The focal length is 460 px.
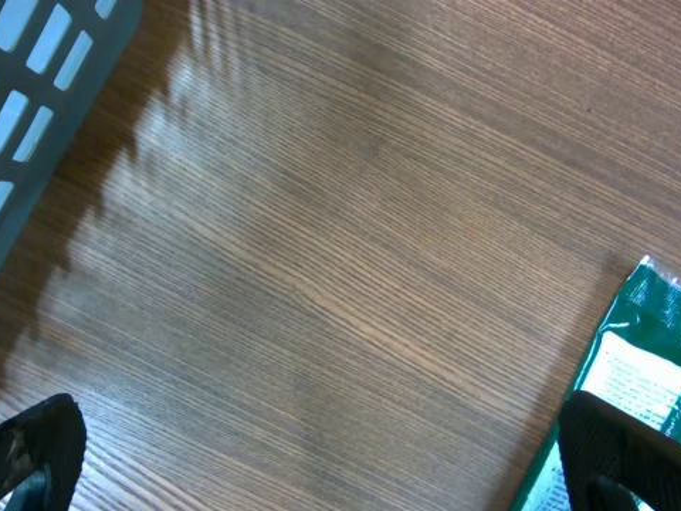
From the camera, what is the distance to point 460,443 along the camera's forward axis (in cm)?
25.9

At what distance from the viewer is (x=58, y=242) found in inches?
9.81

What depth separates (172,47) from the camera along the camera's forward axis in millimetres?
253

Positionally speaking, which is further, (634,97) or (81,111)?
(634,97)

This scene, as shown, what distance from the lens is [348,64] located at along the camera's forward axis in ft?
0.844

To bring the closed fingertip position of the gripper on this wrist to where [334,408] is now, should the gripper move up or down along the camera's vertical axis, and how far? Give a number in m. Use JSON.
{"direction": "down", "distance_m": 0.051}

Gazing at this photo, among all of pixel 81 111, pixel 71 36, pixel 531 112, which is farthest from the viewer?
pixel 531 112

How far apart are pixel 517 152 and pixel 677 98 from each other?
0.322 feet

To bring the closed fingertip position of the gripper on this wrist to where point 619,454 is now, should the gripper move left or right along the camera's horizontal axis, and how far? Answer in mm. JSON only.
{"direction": "right", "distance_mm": 50}

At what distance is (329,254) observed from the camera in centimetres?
25.6

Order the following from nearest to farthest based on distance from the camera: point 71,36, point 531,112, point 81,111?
point 71,36 < point 81,111 < point 531,112

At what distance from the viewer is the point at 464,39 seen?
261mm

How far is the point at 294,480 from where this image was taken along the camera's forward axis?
0.255m

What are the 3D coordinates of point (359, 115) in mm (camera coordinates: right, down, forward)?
(10, -78, 257)

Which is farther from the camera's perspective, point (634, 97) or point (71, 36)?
point (634, 97)

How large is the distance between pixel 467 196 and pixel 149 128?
0.594ft

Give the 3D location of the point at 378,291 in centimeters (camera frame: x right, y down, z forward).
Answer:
(2.1, 2.0, 25.7)

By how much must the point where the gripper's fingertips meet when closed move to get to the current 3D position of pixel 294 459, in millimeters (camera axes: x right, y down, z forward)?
(-22, 80, 160)

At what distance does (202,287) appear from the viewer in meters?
0.253

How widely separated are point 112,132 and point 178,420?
16.4 centimetres

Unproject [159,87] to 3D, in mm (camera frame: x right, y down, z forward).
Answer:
(-101, -93, 252)

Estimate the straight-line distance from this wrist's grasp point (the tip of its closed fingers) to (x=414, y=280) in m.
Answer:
0.171

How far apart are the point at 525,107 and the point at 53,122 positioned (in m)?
0.249

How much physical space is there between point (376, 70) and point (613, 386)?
0.219 m

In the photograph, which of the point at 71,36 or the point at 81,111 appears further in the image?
the point at 81,111

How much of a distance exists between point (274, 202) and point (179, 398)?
12.1 cm

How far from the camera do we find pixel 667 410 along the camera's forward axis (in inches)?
10.07
